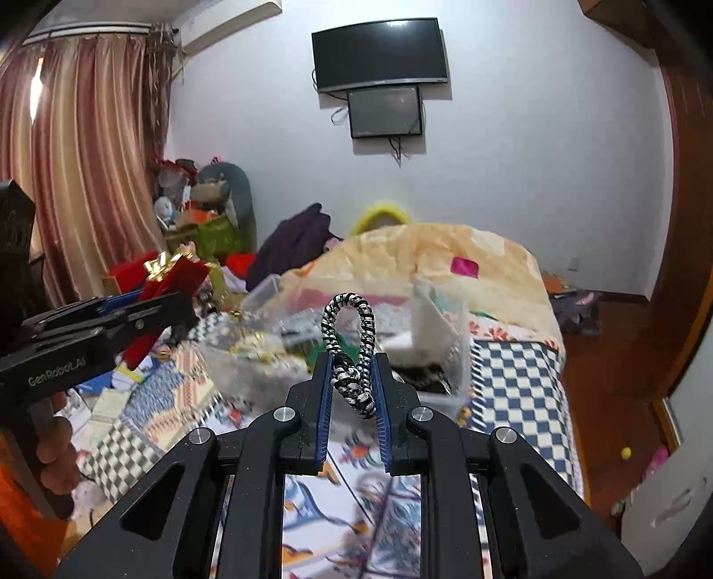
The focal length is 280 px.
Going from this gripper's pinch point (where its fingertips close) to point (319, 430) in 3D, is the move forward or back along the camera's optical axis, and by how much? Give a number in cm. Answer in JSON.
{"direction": "back", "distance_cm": 5.6}

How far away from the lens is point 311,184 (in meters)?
1.631

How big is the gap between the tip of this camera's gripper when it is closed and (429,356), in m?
0.138

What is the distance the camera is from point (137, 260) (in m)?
0.962

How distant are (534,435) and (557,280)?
149.6 centimetres

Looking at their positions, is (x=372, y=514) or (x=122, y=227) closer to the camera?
(x=372, y=514)

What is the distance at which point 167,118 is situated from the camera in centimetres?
153.7

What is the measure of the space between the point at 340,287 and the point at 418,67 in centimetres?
144.0

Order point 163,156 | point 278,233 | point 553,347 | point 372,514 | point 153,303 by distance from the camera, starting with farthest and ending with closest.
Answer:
point 163,156 > point 278,233 > point 553,347 > point 372,514 > point 153,303

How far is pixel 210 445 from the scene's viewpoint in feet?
0.195

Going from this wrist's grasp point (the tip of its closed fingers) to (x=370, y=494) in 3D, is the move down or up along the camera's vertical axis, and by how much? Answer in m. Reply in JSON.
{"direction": "down", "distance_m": 0.124}

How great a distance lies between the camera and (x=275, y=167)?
64.24 inches

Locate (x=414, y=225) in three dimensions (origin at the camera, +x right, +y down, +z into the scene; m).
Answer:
(0.220, -0.235, 0.878)

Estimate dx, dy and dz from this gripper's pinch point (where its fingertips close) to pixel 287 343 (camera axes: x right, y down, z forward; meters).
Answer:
(-0.062, 0.011, 0.139)

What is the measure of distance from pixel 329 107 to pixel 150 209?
135.7cm

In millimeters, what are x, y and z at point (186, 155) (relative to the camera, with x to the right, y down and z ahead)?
(-1296, -1130, 1727)

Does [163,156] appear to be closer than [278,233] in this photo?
No

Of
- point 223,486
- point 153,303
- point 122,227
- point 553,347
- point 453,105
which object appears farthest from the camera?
point 122,227

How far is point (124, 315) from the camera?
106 mm

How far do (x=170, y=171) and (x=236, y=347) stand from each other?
203.3 cm

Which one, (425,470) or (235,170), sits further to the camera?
(235,170)

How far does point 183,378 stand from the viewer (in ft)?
1.058

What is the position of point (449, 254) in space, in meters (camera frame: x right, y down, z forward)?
(0.303, -0.121, 0.775)

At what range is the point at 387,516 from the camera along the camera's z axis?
16.1 cm

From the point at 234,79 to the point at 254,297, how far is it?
6.375 feet

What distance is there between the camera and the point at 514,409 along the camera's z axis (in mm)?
224

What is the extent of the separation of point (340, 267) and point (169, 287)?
71.9 cm
